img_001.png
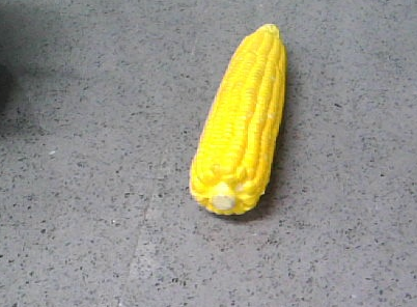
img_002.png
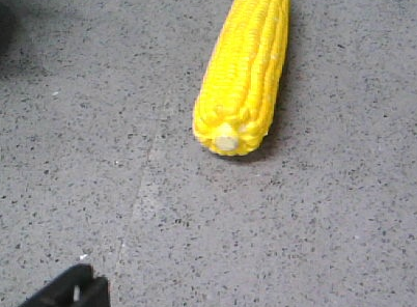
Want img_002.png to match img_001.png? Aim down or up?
Up
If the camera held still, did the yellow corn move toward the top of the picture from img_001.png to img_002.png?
Yes
